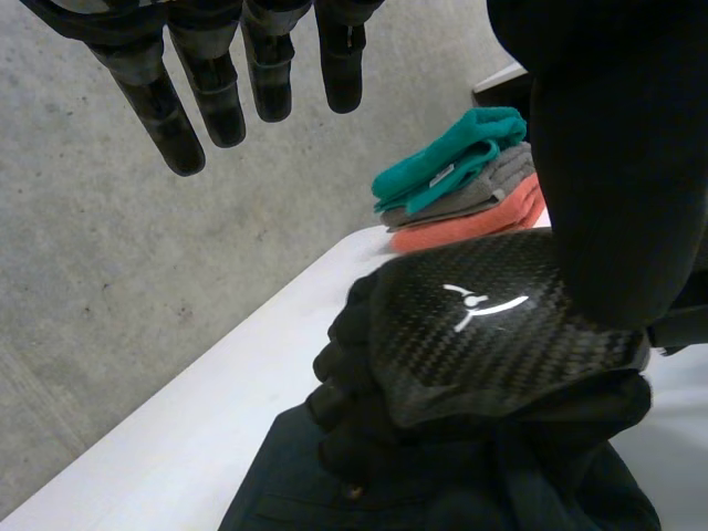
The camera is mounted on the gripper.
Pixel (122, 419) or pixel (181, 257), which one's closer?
Pixel (122, 419)
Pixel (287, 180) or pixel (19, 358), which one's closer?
Pixel (19, 358)
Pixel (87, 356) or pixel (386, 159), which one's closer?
Pixel (87, 356)
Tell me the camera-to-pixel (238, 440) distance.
423 mm
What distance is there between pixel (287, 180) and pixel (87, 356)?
477 mm
